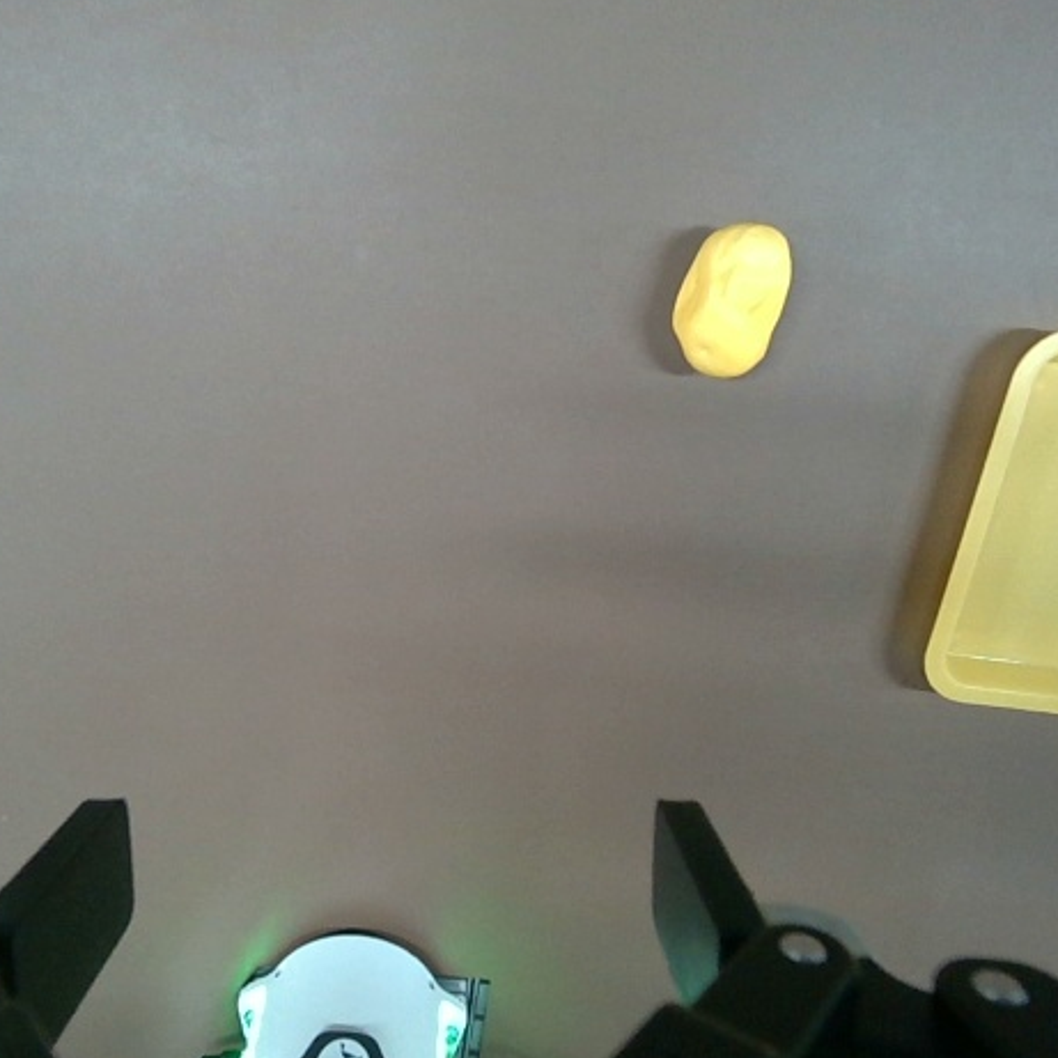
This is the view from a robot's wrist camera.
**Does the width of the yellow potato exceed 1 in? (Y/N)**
Y.

